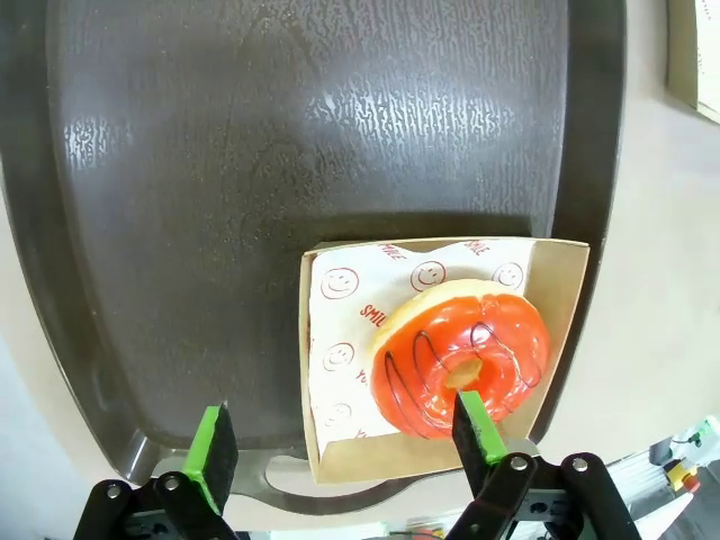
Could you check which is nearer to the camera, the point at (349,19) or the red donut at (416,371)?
the point at (349,19)

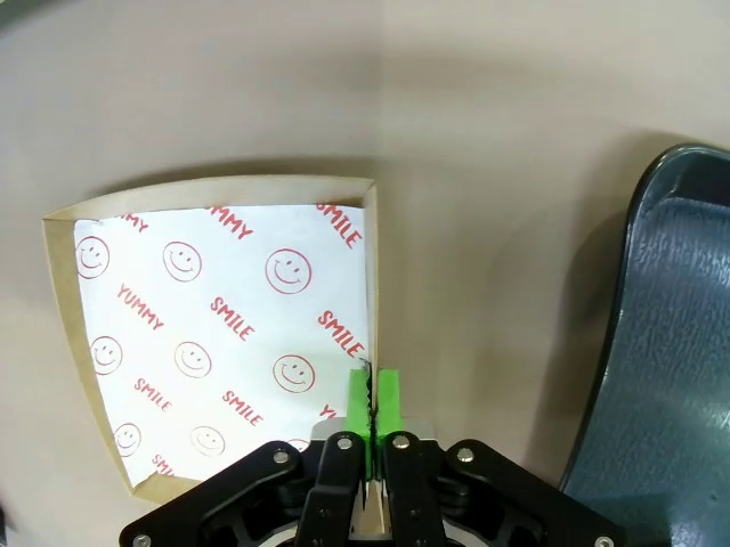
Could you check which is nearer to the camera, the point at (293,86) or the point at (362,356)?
the point at (293,86)

